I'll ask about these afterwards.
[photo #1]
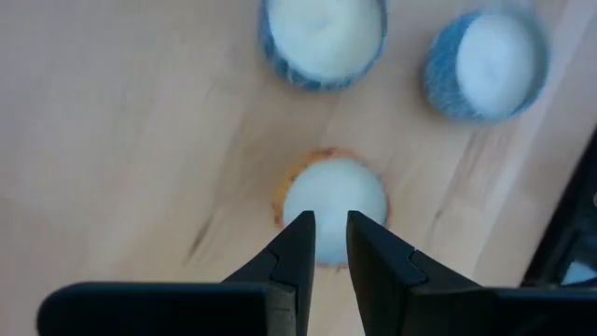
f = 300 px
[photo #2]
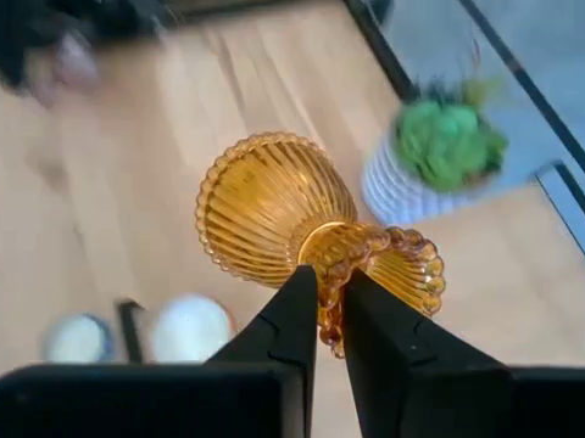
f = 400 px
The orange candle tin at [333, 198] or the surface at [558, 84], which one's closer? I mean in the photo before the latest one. the orange candle tin at [333, 198]
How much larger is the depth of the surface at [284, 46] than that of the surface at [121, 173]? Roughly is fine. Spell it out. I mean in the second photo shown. eleven centimetres
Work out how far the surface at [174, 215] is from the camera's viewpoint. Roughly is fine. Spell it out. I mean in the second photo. forty-nine centimetres
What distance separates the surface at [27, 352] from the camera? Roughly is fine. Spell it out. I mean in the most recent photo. forty-two centimetres
